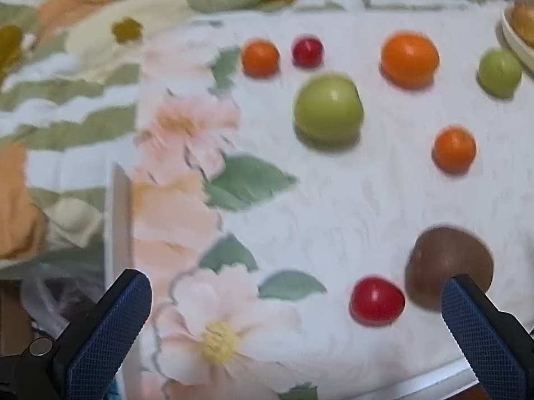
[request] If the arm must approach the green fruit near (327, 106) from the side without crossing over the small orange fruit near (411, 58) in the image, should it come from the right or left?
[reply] Left.
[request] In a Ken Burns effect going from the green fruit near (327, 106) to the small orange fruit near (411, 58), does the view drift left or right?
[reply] Right.
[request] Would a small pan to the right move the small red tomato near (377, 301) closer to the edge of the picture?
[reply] No.
